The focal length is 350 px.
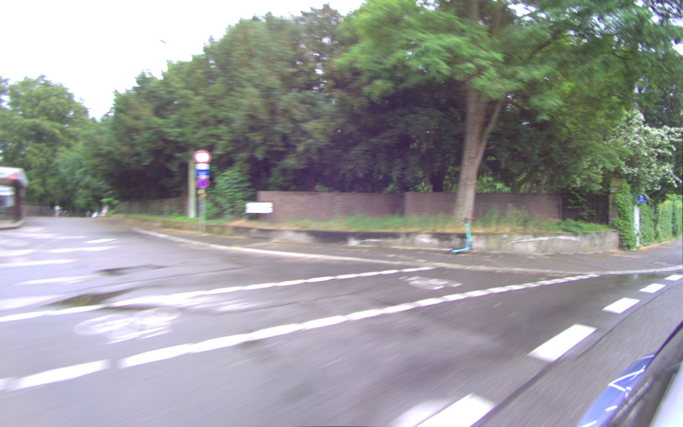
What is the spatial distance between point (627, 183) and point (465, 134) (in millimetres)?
8599

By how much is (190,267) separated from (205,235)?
7.30 meters

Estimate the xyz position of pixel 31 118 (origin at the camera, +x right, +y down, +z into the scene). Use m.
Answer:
(-38.71, -11.08, 44.81)

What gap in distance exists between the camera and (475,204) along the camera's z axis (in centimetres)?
1721

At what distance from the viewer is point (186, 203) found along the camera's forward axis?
2120 cm

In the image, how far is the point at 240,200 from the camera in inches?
785

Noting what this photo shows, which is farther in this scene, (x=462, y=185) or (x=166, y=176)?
(x=166, y=176)

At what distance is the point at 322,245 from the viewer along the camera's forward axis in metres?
12.9

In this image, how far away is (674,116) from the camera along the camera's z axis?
1796cm

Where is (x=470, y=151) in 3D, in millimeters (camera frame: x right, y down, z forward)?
(5198, -2165, 13787)

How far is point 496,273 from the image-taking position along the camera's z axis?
29.8ft

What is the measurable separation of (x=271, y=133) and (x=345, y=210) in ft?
16.8

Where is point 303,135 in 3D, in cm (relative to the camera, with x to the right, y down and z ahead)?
(-142, -300, 1486)

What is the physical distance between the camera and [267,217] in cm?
1620

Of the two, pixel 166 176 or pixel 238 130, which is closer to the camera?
pixel 238 130

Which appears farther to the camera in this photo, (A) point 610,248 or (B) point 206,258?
(A) point 610,248

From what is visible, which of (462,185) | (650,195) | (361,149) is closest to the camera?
(462,185)

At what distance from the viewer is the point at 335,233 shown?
1347 centimetres

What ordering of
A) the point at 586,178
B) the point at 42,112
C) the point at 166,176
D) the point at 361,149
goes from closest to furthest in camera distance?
the point at 361,149
the point at 586,178
the point at 166,176
the point at 42,112

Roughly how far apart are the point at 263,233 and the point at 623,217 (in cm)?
1652

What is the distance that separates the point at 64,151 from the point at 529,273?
55.6m

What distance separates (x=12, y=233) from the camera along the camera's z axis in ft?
52.0

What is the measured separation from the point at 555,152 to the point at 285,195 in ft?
37.6
